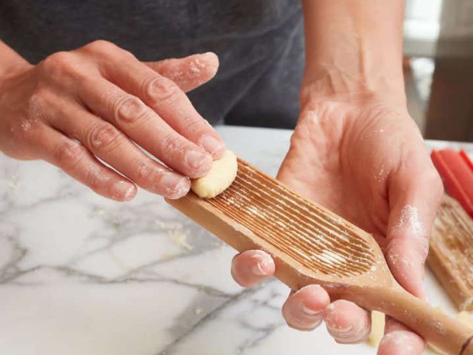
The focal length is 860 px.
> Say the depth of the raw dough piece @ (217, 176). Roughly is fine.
About 43 cm
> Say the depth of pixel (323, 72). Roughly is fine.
About 56 cm
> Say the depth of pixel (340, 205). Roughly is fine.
About 48 cm
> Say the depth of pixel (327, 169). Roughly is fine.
About 50 cm
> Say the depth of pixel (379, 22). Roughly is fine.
About 54 cm
